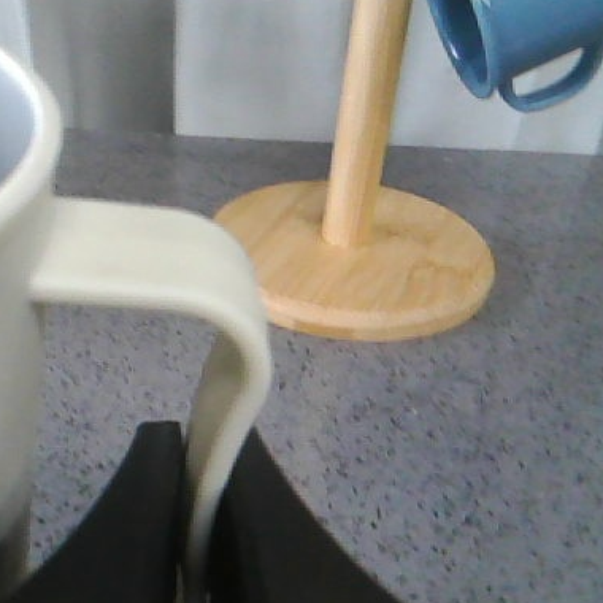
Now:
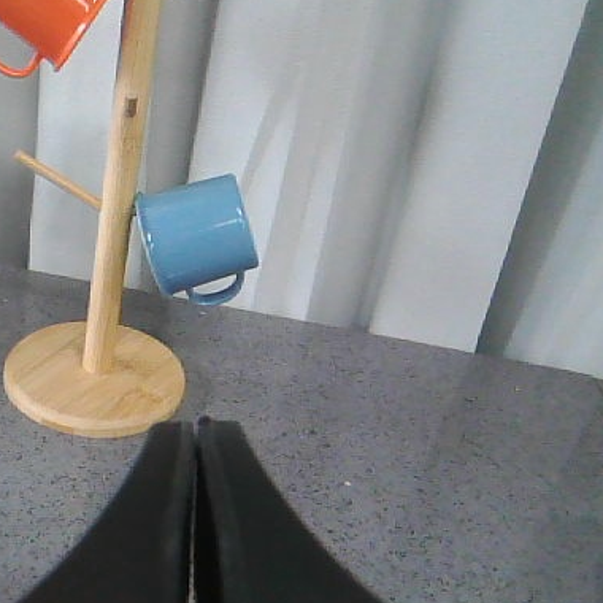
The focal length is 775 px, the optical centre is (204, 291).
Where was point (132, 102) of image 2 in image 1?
out of view
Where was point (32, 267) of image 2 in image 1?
[183, 131]
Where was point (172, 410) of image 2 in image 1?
[489, 288]
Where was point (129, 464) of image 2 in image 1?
[465, 376]
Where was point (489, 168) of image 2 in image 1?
out of view
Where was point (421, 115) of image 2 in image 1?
out of view
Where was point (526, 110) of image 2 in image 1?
out of view
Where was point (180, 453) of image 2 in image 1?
on the gripper
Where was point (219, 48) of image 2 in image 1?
out of view
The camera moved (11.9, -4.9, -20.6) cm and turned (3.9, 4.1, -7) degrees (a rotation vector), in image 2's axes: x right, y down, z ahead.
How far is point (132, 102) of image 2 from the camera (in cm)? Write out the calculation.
Same point in image 1: out of view, so can't triangulate
Estimated depth ≈ 46.7 cm
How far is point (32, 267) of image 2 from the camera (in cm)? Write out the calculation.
Same point in image 1: (183, 131)
Lens distortion: small
Without the rotation = (183, 131) rotated by (-3.9, -4.1, 7) degrees = (144, 180)
Parallax in x = 144 − 32 = 112 px
Pixels from centre = 144 − 204 = -60 px
Depth = (focal length × move right − pixels from centre × move ahead) / parallax = (775 × 11.9 − (-60) × (-20.6)) / 112 = (9222.5 − 1236) / 112 = 7986.5 / 112 = 71.3 cm
